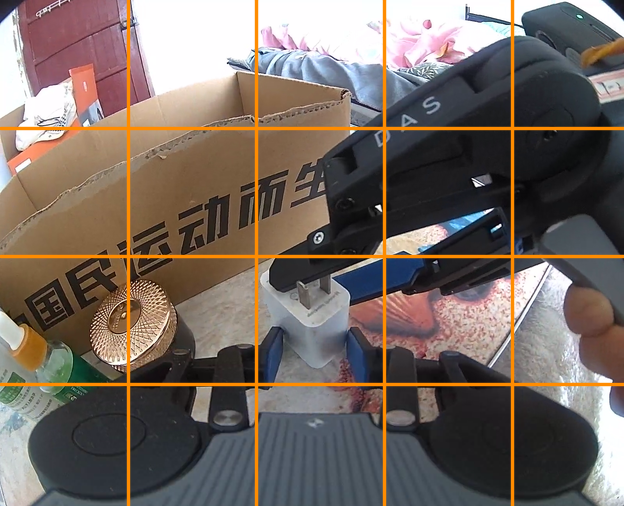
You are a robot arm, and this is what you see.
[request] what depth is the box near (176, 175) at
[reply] 13.3 centimetres
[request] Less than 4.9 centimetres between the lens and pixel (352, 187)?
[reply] no
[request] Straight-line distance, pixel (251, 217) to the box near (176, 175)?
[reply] 5.9 centimetres
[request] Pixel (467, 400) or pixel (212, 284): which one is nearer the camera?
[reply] pixel (467, 400)
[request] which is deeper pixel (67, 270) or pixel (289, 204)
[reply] pixel (289, 204)
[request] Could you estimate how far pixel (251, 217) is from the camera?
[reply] 18.1 centimetres
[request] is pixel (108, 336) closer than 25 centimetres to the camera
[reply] yes
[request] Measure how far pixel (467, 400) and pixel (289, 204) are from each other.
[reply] 16.0 centimetres
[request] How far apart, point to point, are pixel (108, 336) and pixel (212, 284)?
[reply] 8.7 centimetres
